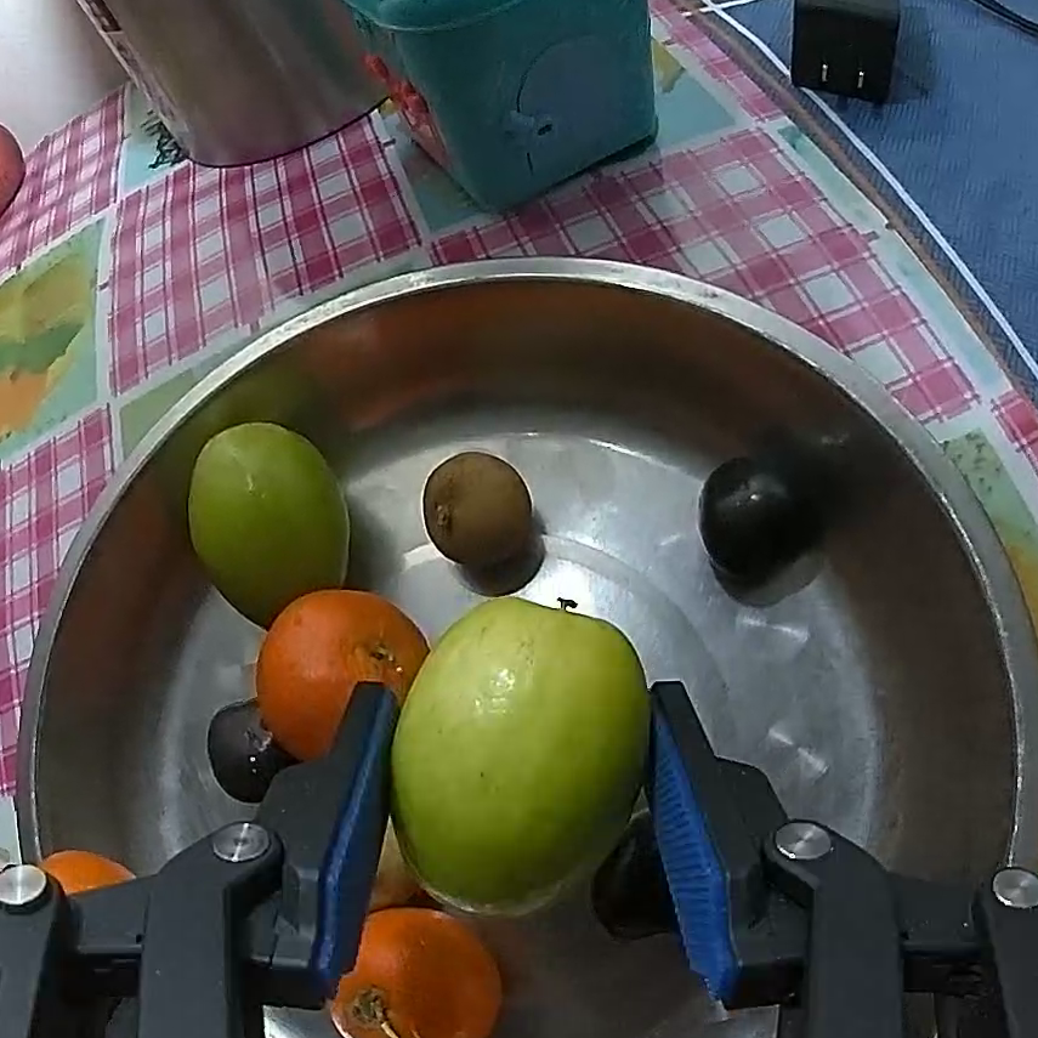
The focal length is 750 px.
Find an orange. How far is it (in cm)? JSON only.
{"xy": [335, 639], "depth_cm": 14.6}
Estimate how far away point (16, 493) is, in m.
0.232
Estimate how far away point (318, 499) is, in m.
0.169
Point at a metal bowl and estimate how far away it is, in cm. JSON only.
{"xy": [881, 682], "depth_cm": 14.6}
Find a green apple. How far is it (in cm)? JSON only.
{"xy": [525, 720], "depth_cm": 9.8}
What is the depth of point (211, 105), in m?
0.245
